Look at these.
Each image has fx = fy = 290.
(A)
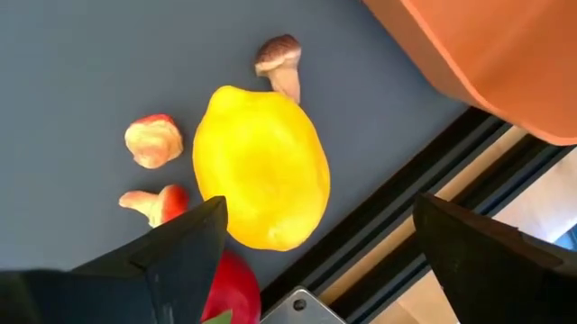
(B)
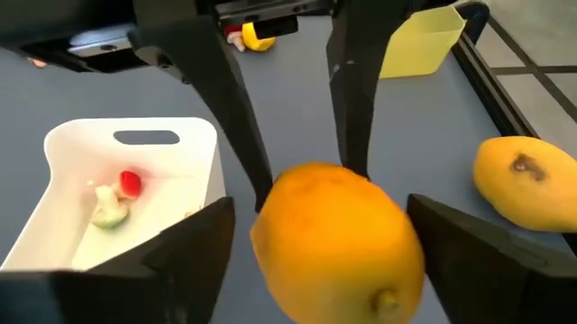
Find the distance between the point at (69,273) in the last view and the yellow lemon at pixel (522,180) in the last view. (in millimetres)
288
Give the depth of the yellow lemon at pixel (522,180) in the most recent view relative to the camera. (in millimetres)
230
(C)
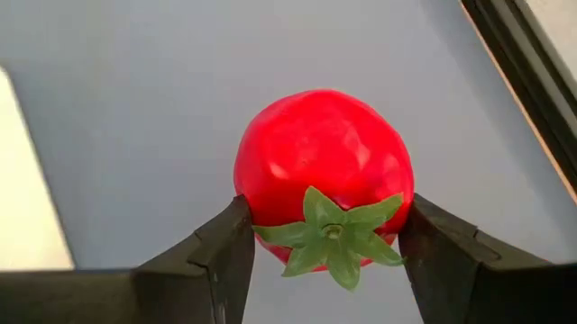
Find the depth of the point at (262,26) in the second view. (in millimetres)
146
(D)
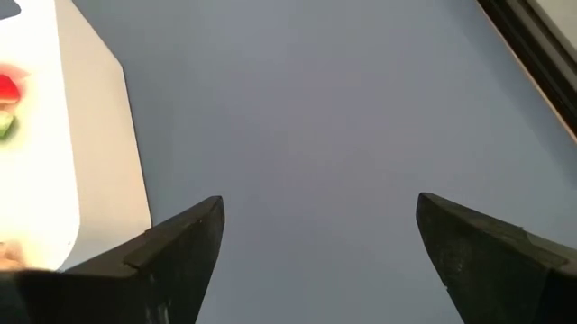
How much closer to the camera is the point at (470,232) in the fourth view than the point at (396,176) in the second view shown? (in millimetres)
221
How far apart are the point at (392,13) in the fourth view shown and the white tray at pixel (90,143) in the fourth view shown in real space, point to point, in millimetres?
251
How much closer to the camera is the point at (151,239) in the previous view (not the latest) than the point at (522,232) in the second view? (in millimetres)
78
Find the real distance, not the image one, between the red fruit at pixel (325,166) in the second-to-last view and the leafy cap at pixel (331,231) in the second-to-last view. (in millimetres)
20
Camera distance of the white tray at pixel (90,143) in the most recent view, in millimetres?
156
